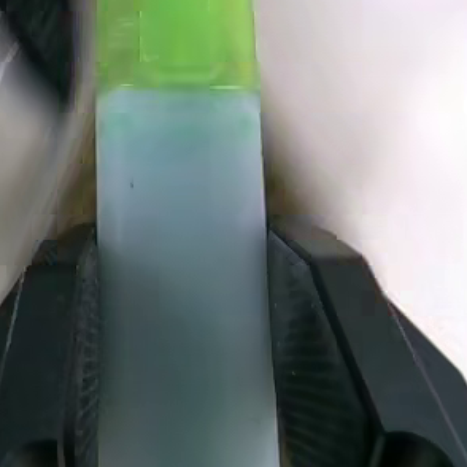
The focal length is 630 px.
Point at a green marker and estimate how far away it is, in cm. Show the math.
Location: (188, 443)
Edge pixels: (99, 232), (264, 231)
Span in the image = √((264 − 99)² + (232 − 231)²) = 165 px
Real span ≈ 2.3 cm
Distance = focal length × real span / span in the image = 630 × 2.3 / 165 = 8.8 cm
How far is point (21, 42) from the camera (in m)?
0.145
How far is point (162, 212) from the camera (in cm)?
8.6
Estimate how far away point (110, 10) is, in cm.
9.6
